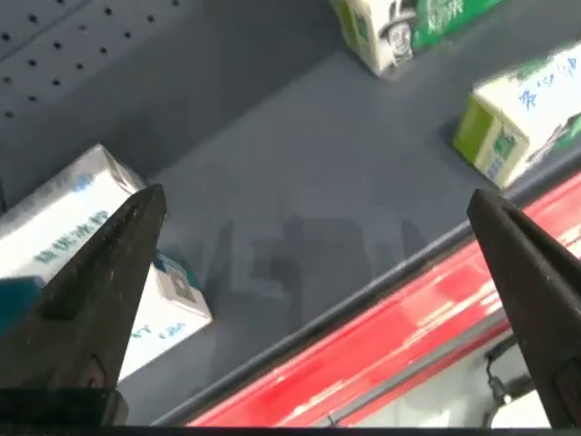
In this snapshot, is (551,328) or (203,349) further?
(203,349)

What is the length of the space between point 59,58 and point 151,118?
9.3 cm

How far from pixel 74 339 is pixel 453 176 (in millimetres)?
204

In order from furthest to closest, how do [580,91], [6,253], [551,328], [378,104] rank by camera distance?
[378,104]
[6,253]
[580,91]
[551,328]

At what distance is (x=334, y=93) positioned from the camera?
265mm

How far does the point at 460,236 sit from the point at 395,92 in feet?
0.34

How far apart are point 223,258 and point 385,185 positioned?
0.347 ft

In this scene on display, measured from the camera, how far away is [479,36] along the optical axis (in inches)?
10.15

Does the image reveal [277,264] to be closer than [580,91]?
No

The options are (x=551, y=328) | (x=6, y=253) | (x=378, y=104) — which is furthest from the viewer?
(x=378, y=104)

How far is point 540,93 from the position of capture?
177mm

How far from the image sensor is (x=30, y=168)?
0.30 m

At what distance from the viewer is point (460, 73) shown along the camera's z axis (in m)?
0.25

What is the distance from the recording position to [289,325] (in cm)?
21.1

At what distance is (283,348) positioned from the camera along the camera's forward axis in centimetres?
20.9

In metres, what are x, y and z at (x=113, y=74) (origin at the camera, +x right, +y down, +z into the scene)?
(-0.146, -0.118, 0.322)

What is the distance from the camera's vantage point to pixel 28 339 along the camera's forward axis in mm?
72

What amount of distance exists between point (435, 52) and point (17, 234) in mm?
277

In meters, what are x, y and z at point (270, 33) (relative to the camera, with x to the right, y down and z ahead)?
(-0.015, -0.141, 0.300)

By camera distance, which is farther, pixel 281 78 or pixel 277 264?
pixel 281 78

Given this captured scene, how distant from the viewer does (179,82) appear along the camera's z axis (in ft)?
0.99

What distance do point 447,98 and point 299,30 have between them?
12.3 cm

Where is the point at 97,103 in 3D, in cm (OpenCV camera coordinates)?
(-15.5, -9.2, 31.4)
